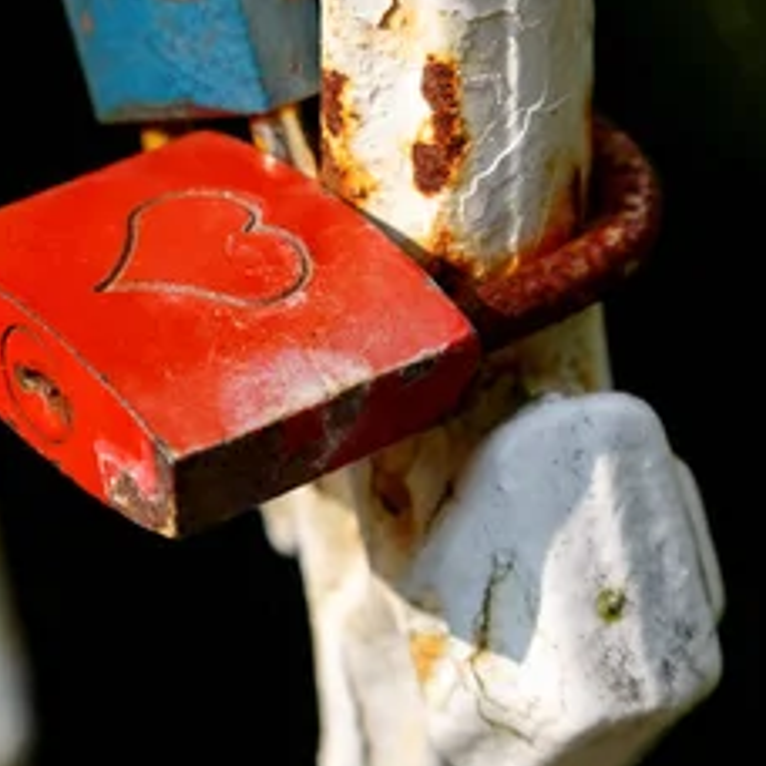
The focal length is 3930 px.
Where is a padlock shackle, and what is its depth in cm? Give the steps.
Location: (576, 257)
Edges: (482, 341), (653, 173)
Size in the image = sqrt((653 - 482)^2 + (341 - 173)^2) = 240 px
True size: about 2.0 cm
Distance from the camera = focal length * true size / size in the image = 3930 * 2.0 / 240 = 32.8 cm
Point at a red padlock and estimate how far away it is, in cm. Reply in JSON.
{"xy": [233, 320], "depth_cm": 31.8}
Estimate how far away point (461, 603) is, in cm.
33.8
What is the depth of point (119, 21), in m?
0.344
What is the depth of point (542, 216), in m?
0.331
